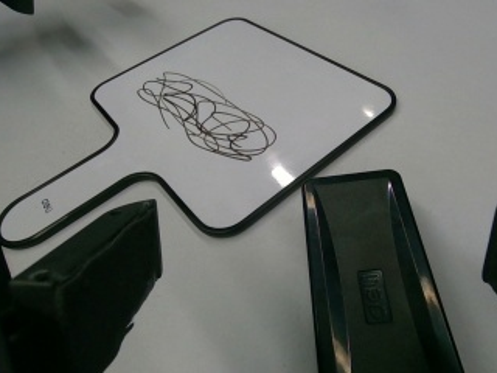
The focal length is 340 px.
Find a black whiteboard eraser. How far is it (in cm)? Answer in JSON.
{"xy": [382, 330], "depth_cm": 12.0}
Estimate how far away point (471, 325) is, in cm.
14.3
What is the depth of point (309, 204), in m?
0.157
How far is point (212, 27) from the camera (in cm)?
32.7
